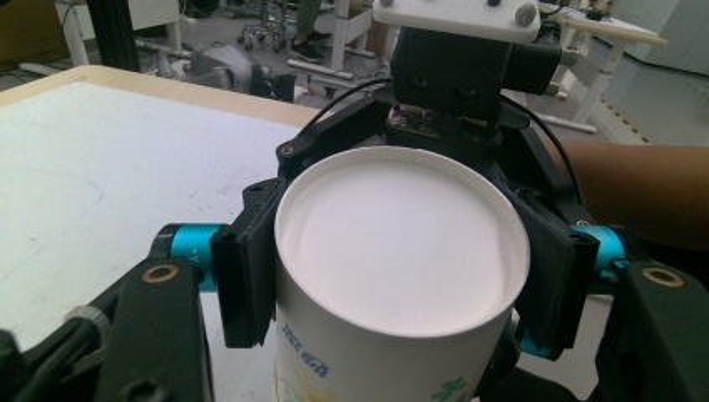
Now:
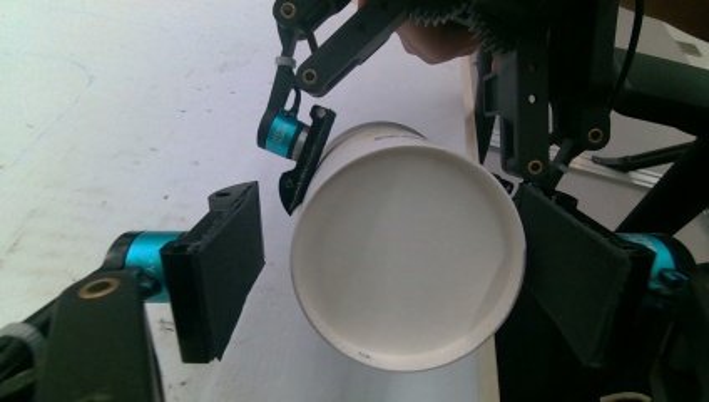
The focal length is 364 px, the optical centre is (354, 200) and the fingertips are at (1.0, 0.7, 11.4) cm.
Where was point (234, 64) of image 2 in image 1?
[236, 187]
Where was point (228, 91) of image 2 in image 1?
[227, 211]
